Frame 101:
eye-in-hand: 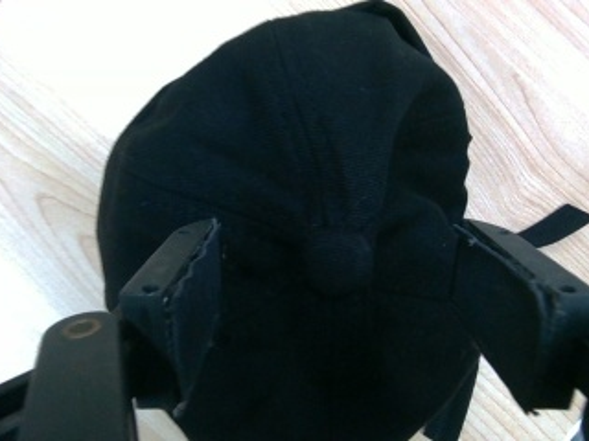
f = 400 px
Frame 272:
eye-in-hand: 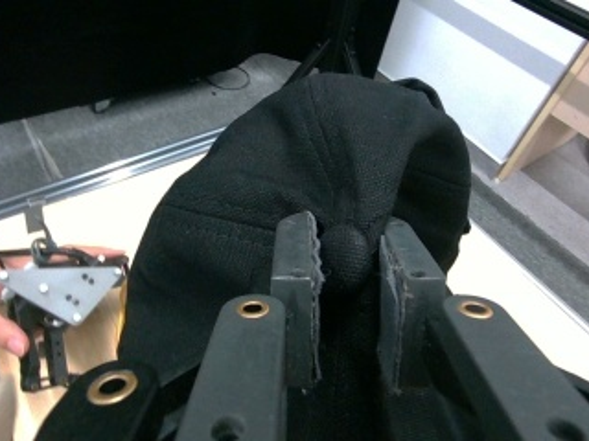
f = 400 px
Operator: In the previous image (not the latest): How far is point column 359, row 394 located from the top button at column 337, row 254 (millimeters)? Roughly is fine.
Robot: 47 millimeters
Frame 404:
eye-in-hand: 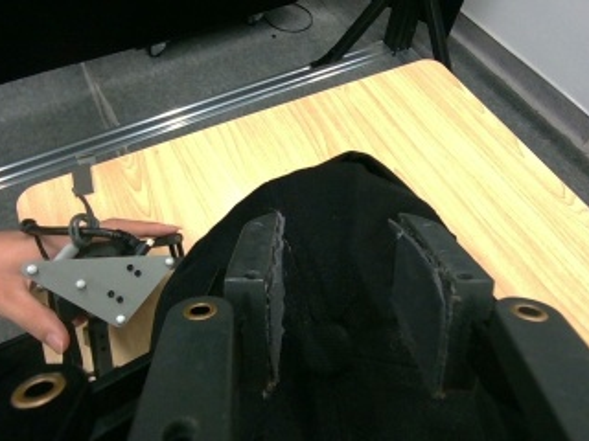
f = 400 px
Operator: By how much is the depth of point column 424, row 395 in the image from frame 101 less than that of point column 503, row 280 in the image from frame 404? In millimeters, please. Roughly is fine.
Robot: 290 millimeters
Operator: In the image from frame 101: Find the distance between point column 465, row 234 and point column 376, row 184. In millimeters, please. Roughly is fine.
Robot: 28 millimeters
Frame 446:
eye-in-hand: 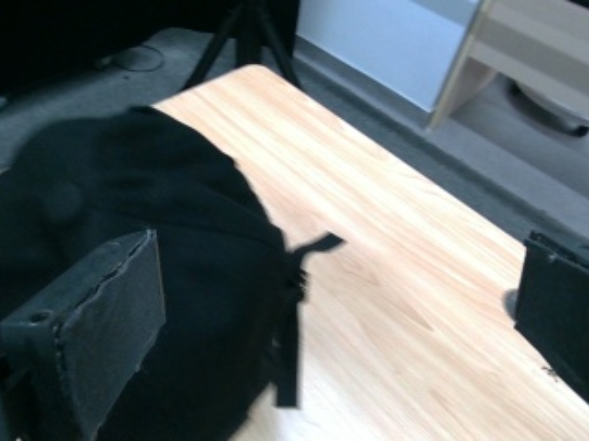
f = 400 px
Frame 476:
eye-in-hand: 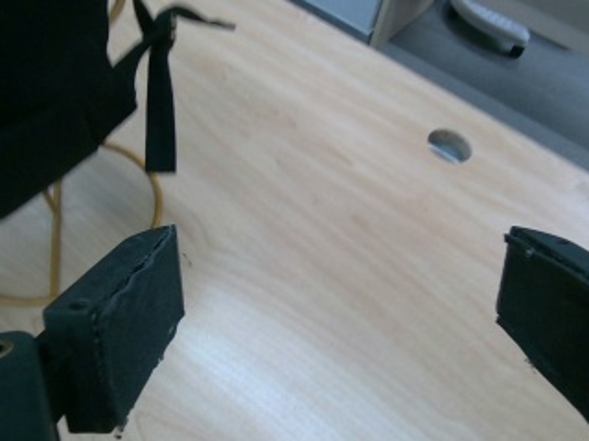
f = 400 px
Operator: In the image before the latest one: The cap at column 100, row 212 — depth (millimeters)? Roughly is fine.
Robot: 154 millimeters
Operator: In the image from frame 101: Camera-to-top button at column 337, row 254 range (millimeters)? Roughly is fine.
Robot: 108 millimeters
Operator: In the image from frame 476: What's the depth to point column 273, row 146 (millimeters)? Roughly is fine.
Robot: 393 millimeters
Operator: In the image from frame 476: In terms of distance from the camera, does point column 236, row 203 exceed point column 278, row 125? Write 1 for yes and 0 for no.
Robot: 0
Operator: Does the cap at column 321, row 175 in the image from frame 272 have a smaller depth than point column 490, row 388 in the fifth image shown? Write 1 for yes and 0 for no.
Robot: 1
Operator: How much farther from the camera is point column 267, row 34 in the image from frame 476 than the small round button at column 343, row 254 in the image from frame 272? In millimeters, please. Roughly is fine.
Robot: 400 millimeters
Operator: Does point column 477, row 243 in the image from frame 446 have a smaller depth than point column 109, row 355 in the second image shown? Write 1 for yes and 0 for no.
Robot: 0
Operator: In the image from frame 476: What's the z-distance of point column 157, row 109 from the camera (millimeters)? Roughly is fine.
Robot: 220 millimeters
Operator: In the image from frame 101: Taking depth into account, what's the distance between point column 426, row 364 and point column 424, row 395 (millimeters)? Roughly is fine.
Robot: 19 millimeters
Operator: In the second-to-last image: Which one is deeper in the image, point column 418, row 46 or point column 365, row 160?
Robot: Point column 418, row 46
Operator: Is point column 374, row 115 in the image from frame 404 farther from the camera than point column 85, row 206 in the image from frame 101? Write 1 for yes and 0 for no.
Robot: 1
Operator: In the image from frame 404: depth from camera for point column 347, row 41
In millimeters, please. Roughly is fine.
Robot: 1458 millimeters
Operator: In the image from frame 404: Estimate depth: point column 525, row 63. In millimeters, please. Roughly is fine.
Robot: 1430 millimeters
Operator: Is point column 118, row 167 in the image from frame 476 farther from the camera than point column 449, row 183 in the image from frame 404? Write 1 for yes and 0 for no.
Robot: 0
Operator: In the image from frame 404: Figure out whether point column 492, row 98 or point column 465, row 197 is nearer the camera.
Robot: Point column 465, row 197
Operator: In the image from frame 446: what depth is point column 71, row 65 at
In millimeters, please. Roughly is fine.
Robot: 1525 millimeters
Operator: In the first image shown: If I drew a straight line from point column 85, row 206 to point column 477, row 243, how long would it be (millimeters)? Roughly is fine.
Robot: 184 millimeters
